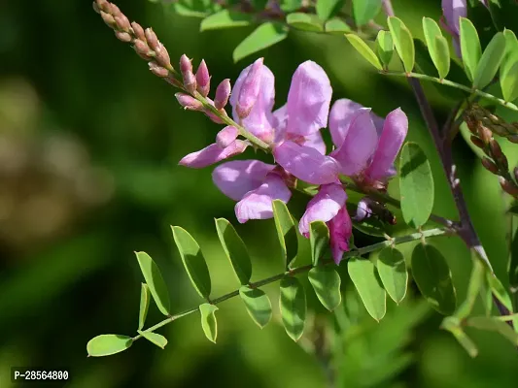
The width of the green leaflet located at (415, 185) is 6 mm.
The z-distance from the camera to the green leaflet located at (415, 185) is 193 mm.
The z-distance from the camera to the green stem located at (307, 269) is 193 mm.
